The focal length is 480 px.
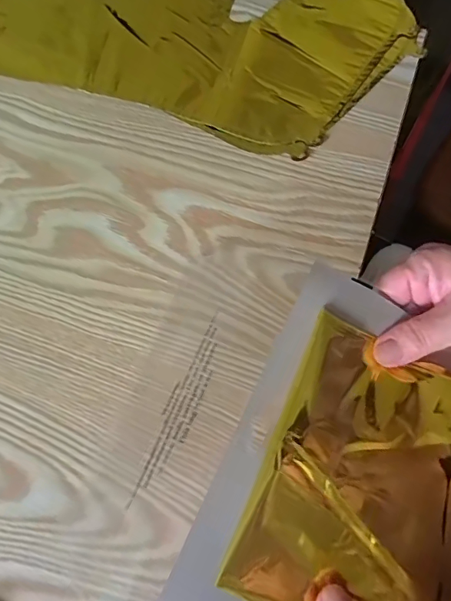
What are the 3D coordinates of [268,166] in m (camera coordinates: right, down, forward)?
(0.036, -0.111, 0.382)

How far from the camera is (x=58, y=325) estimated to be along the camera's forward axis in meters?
0.361

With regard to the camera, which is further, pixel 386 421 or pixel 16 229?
pixel 16 229

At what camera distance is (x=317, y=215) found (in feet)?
1.188

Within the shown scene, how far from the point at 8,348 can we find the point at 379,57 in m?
0.389

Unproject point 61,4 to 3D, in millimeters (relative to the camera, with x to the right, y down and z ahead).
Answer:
(-162, -292, 451)

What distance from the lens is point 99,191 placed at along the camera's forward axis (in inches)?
15.37

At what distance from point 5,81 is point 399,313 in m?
0.402

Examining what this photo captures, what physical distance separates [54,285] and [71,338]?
0.149 feet

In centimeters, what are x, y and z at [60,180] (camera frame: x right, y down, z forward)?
(-13.6, -10.1, 39.7)

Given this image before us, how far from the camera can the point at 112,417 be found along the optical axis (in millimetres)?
338

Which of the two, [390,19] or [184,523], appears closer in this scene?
[184,523]

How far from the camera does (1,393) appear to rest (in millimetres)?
351

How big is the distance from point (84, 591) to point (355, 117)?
0.385 metres

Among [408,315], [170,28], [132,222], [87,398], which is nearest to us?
[408,315]

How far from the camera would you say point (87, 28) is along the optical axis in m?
0.439

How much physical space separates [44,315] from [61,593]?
172mm

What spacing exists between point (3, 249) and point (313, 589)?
1.021 feet

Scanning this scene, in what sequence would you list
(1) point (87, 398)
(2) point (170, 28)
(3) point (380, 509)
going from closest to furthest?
(3) point (380, 509)
(1) point (87, 398)
(2) point (170, 28)

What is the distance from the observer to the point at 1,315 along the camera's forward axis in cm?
36.7

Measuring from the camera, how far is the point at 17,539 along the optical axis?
323mm

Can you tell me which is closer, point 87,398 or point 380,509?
point 380,509

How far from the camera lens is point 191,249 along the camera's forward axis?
1.202 feet
